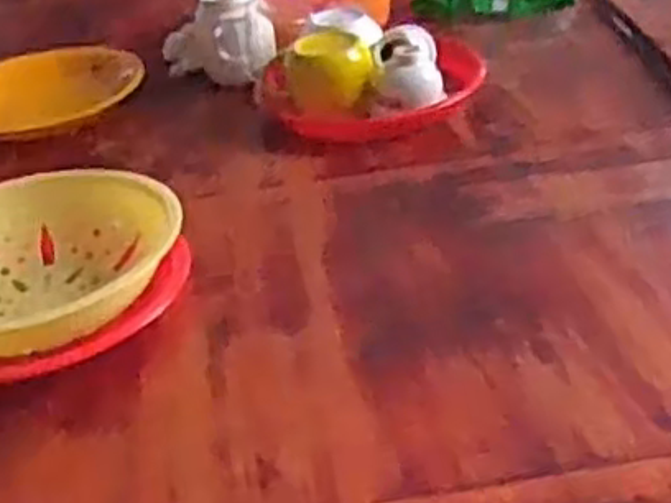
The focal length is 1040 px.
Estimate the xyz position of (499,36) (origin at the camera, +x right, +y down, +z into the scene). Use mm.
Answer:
(206, -269, 1322)

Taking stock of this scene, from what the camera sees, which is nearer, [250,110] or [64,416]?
[64,416]

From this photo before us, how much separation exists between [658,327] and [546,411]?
0.434 feet

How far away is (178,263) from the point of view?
894 mm

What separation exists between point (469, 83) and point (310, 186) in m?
0.259

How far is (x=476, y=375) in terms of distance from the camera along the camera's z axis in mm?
745

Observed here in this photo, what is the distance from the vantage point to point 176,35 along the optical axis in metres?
1.411

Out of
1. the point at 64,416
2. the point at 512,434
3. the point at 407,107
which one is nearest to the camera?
the point at 512,434

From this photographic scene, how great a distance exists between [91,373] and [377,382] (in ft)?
0.761

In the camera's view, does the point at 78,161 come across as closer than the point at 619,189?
No

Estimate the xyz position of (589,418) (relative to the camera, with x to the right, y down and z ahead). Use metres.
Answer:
(0.170, 0.112, 0.688)

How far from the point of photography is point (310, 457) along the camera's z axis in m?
0.695

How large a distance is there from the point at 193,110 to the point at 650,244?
57.2 cm

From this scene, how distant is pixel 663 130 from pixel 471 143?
0.190 m

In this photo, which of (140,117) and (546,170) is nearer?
(546,170)

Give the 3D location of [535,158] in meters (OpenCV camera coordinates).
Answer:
(0.196, -0.091, 1.026)

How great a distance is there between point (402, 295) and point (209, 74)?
1.762 feet

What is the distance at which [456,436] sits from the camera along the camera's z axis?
694 millimetres

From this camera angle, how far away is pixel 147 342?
0.835m

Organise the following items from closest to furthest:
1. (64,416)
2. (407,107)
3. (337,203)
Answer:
(64,416)
(337,203)
(407,107)

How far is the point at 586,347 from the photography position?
2.496 feet

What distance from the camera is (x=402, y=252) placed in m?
0.910

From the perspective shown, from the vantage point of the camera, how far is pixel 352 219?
97.0 cm
